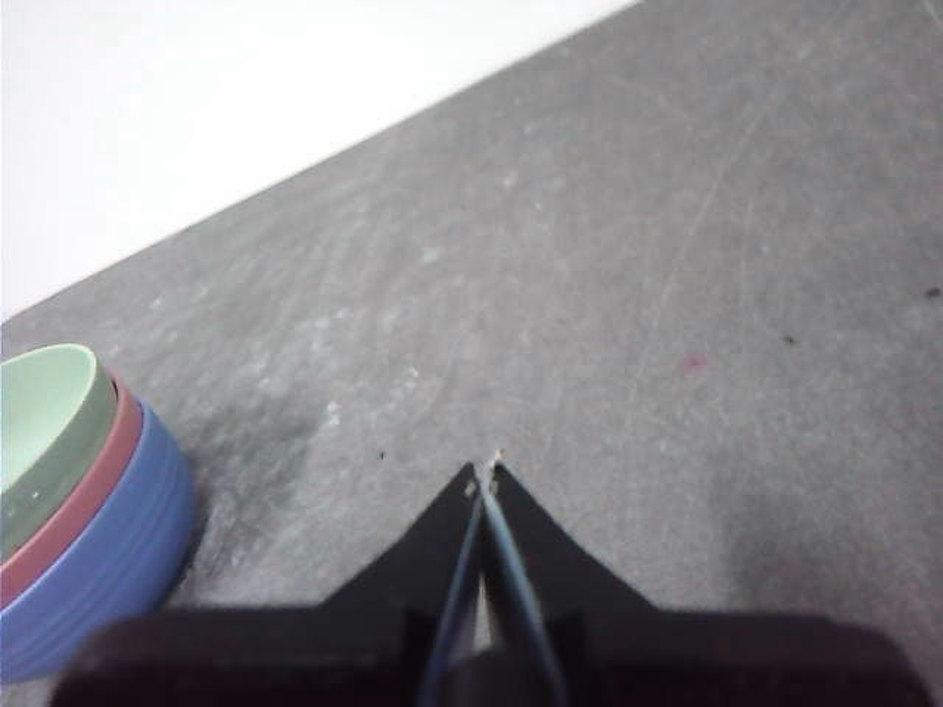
delta to the blue bowl at pixel <120, 567> (gripper frame) (m; use signs: + is right and down and forward): -0.160, 0.123, 0.125
fingertips to the red bowl at pixel <27, 563> (m): 0.227
